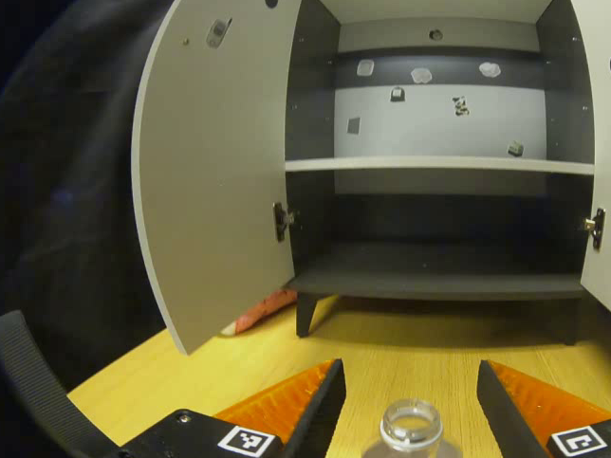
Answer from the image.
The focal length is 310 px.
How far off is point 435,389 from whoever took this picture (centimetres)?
31.6 cm.

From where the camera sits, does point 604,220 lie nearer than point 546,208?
Yes.

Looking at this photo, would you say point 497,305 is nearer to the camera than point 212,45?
No.

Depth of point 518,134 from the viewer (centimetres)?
49.6 cm.

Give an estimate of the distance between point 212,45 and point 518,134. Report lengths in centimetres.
60.2 cm.

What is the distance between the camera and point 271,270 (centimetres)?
42.1 cm.

